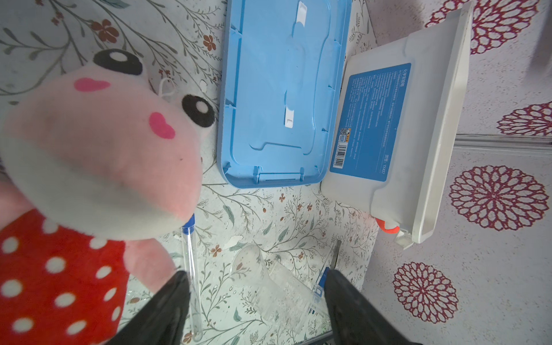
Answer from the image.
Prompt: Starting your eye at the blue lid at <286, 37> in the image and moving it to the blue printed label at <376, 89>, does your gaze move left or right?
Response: Right

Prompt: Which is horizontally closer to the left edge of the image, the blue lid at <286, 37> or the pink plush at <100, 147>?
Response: The pink plush

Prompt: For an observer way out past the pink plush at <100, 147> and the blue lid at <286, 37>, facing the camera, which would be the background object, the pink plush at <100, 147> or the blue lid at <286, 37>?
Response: The pink plush

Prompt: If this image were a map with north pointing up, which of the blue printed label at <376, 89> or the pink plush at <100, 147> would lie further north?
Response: The blue printed label

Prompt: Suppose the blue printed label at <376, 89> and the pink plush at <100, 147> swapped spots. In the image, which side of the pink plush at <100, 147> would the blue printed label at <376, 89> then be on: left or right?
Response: Left

